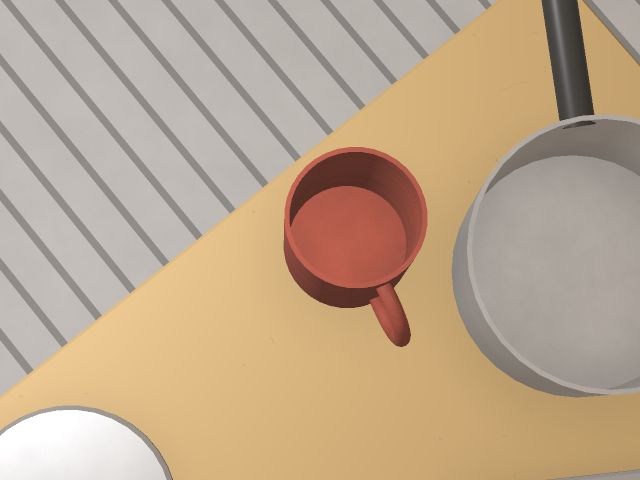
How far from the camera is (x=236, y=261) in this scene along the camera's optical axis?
920mm

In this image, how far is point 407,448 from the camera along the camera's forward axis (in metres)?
0.904

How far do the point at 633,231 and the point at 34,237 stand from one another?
0.810 m

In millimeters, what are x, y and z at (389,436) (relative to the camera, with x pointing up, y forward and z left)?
(-128, 905, -45)

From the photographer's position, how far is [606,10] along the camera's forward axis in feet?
5.259

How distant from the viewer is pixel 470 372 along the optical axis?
2.995 feet

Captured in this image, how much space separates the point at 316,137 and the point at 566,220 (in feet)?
2.207

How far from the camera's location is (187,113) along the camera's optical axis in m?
1.570

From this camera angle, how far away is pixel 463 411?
0.909 metres

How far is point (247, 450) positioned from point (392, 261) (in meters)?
0.156

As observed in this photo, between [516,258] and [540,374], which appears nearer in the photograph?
[540,374]

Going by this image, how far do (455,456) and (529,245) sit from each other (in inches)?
5.82

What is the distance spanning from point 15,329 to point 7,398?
638 millimetres

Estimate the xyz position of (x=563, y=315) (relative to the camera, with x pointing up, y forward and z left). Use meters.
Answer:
(-0.050, 0.917, -0.161)

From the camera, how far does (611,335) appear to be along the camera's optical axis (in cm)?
91.5

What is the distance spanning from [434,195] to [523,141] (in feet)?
0.347

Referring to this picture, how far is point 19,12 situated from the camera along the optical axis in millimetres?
1582

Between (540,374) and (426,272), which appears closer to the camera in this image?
(540,374)

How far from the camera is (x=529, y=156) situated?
903 millimetres

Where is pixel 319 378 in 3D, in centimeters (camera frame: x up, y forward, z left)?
(-9.1, 90.9, 0.0)
